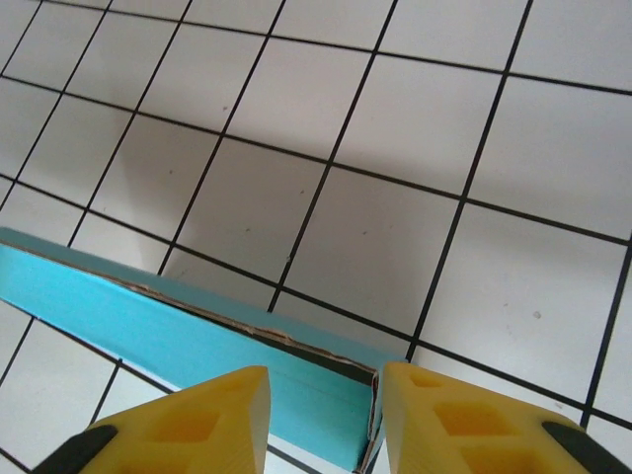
Input: which of the point at (x=510, y=225) and the point at (x=273, y=232) does the camera see from farther away
Output: The point at (x=273, y=232) lies farther out.
Input: Which one is more in the foreground, the point at (x=312, y=77) or the point at (x=577, y=239)?
Output: Looks like the point at (x=577, y=239).
Input: The point at (x=273, y=232) and the point at (x=312, y=77): distance? A rough figure will do.
Output: I'd say 5 inches.
Input: Distance of the point at (x=430, y=58) from the lens? A rough figure will do.
Output: About 12 inches.
Input: What's the as-the-crow-flies distance from the point at (x=430, y=58) to the point at (x=577, y=239)? A rough figure will do.
Output: Around 7 inches.
Input: How far does the camera sit from the point at (x=392, y=186)? A rough figure will do.
Output: Its depth is about 11 inches.
Input: Estimate the distance from the camera to the point at (x=513, y=50). A rough figure will do.
Output: About 11 inches from the camera.
